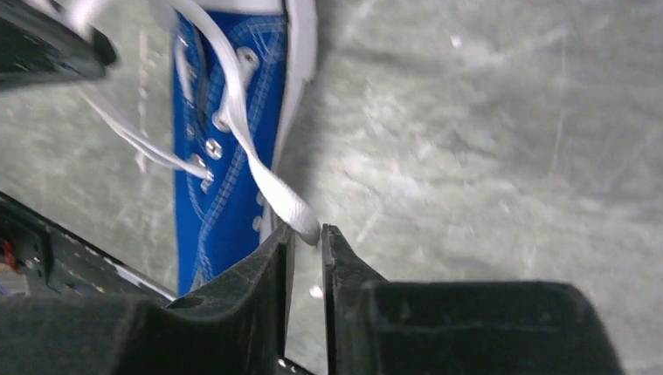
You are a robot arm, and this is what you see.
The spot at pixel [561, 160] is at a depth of 18.3 cm.
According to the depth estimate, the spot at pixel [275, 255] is 10.6 cm from the camera.
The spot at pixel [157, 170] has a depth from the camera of 30.0 cm.
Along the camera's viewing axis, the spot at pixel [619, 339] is 19.5 cm out.
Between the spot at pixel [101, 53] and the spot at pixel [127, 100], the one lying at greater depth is the spot at pixel [127, 100].
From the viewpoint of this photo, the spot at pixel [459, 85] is 19.1 cm away.
